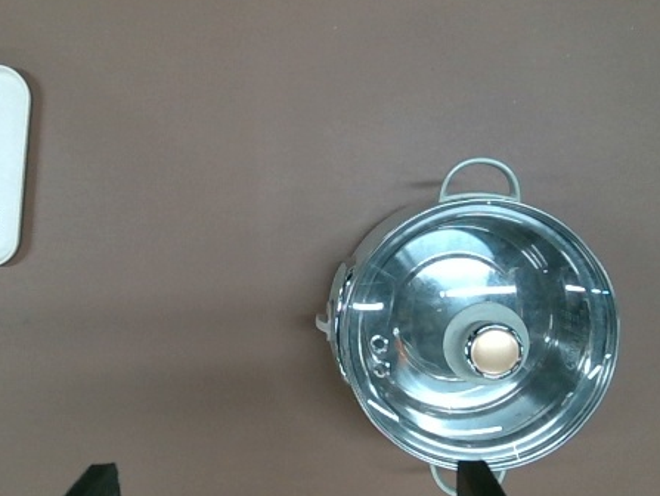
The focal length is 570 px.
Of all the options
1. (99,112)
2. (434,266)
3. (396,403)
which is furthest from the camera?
(99,112)

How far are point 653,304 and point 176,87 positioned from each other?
22.51 inches

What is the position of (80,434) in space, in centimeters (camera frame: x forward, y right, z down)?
(64.3, -28.5, 21.4)

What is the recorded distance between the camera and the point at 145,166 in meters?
0.627

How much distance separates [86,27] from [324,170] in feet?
0.990

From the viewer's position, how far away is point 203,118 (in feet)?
2.046

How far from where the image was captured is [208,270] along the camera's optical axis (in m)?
0.631

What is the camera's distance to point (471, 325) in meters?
0.458

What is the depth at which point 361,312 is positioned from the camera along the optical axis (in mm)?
521

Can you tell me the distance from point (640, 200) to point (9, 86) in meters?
0.695

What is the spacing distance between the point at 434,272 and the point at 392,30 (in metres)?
0.262

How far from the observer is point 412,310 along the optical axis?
57.7 cm

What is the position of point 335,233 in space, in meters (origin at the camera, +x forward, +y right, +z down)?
(0.626, 0.006, -0.015)

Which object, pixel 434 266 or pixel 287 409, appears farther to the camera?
pixel 287 409

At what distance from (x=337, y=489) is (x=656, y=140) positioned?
518 mm

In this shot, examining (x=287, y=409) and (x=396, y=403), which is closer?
(x=396, y=403)

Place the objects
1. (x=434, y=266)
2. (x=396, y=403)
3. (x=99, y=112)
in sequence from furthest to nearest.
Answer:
(x=99, y=112) > (x=434, y=266) > (x=396, y=403)

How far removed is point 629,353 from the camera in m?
0.625

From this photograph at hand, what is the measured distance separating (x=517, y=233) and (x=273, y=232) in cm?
25.4

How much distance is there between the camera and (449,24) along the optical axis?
2.012 ft

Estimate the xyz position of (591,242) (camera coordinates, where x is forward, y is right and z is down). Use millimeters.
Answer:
(621, 284, -5)

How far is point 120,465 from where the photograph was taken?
642 mm

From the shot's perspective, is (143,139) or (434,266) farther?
(143,139)
